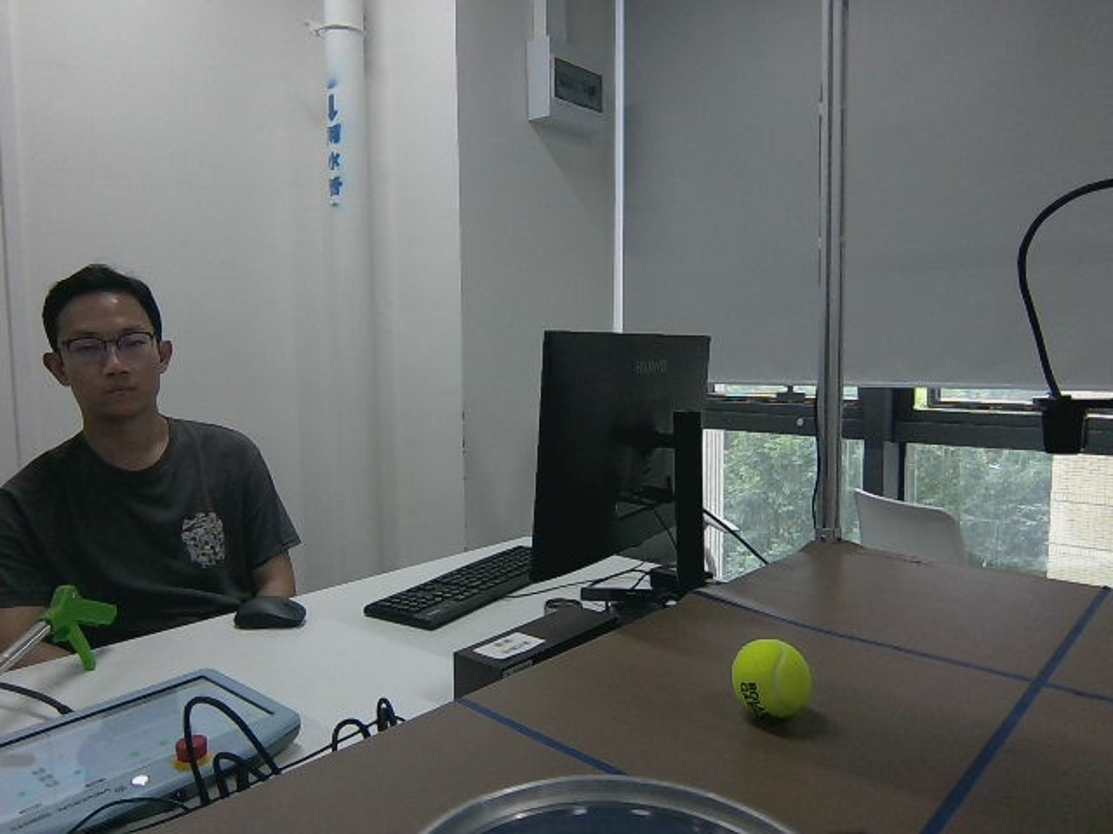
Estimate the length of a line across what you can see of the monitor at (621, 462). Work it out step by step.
True size ≈ 31.2 cm
Opposite edges: (618, 550), (626, 333)
Size in pixels = √((626 − 618)² + (550 − 333)²) = 217 px
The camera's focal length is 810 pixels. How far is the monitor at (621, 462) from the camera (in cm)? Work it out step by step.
Depth = focal length × true size / size in pixels = 810 × 31.2 / 217 = 116.5 cm
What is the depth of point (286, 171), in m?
2.49
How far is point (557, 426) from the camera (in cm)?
100.5
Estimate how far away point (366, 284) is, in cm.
252.2
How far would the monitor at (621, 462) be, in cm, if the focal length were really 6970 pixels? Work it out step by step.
Depth = focal length × true size / size in pixels = 6970 × 31.2 / 217 = 1002.1 cm
